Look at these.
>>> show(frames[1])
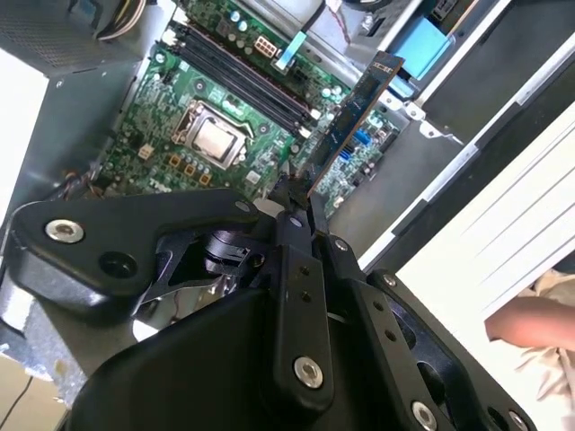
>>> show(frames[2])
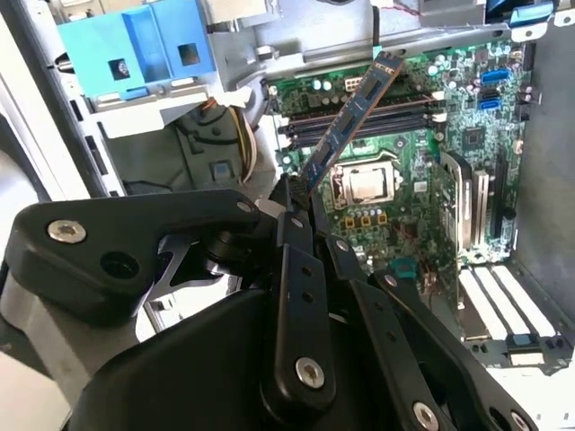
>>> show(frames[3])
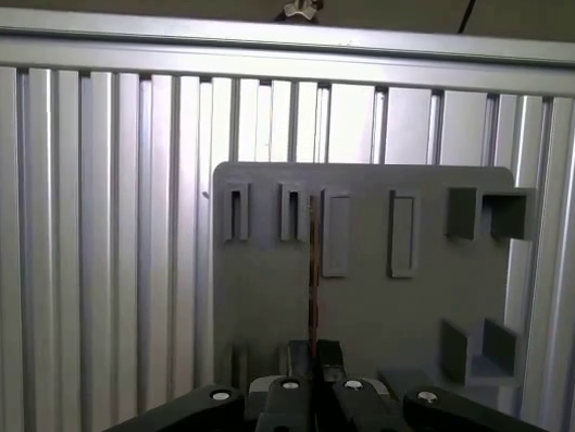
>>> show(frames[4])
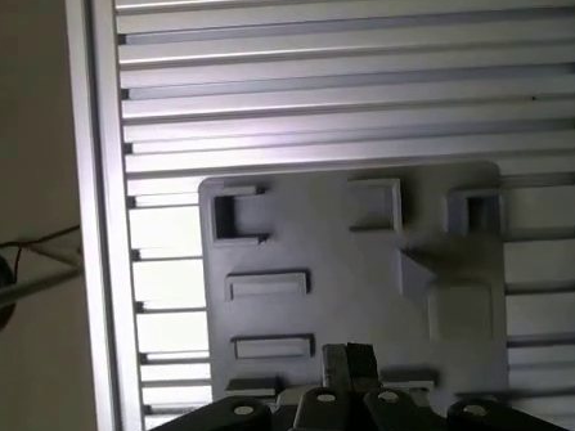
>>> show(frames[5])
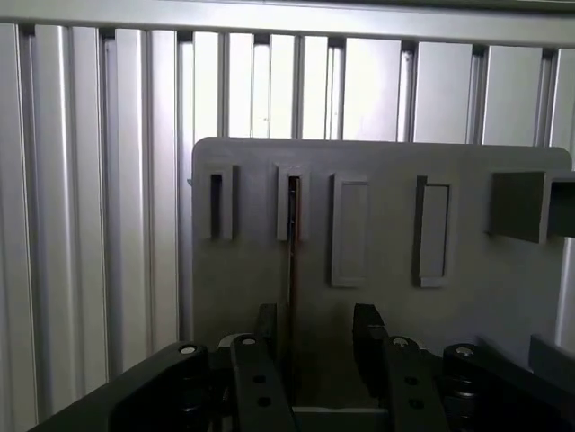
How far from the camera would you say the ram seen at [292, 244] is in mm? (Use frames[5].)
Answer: 186mm
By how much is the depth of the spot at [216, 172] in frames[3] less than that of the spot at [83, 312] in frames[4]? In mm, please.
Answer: 891mm
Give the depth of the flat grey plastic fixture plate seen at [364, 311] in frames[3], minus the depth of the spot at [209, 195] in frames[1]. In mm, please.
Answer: 191mm
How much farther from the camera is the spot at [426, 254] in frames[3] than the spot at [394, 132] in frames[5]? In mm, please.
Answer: 105mm
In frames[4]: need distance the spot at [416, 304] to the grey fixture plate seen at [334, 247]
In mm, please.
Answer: 73mm
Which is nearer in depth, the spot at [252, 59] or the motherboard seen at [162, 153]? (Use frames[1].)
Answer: the spot at [252, 59]
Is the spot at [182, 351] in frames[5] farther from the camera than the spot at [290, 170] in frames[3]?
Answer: no
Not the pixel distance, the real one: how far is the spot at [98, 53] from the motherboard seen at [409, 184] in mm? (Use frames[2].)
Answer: 308mm
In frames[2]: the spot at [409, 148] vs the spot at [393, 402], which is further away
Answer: the spot at [409, 148]
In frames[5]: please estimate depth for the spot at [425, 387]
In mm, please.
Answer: 82mm
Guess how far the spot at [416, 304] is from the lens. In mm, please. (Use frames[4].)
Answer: 362mm
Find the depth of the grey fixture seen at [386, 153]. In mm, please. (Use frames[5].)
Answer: 185mm
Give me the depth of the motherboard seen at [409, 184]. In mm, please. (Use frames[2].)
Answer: 384mm
